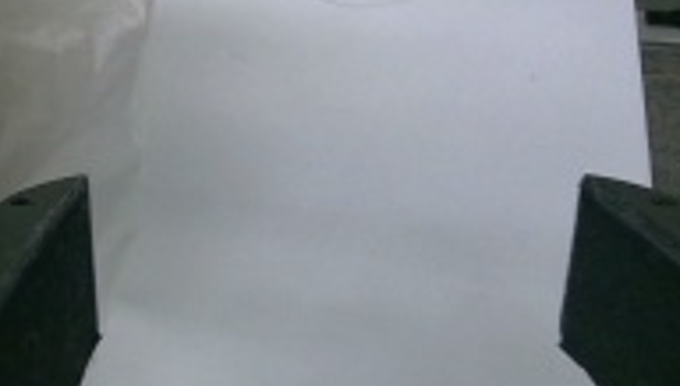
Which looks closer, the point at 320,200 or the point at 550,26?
the point at 320,200

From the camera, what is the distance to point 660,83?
3.918ft

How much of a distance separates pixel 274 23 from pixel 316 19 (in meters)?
0.014

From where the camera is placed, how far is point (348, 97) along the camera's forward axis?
232 mm

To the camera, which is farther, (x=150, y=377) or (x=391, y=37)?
(x=391, y=37)

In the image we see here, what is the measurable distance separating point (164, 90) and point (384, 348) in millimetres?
112

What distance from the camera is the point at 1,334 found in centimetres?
7.2

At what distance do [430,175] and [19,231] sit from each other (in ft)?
0.451

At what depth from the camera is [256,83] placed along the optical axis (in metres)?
0.237

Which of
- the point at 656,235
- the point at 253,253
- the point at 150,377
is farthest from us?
the point at 253,253

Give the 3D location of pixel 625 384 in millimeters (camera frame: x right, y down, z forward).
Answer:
(33, 22, 94)

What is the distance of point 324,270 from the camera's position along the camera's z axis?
0.187 metres

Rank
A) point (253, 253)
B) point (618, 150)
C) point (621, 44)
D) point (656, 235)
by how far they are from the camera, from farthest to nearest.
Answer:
point (621, 44) > point (618, 150) > point (253, 253) > point (656, 235)

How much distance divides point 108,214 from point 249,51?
0.257 feet

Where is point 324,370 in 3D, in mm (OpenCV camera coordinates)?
(-4, 38, 169)

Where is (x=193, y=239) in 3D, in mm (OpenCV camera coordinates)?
(-38, 12, 194)

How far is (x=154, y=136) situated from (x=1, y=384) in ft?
0.506

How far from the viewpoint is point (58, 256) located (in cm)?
8.9

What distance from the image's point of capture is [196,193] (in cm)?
20.5

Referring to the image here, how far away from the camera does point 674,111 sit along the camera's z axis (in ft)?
3.785

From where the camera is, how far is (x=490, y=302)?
0.593ft

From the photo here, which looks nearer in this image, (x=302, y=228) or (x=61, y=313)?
(x=61, y=313)

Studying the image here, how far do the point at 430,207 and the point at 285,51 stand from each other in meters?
0.079
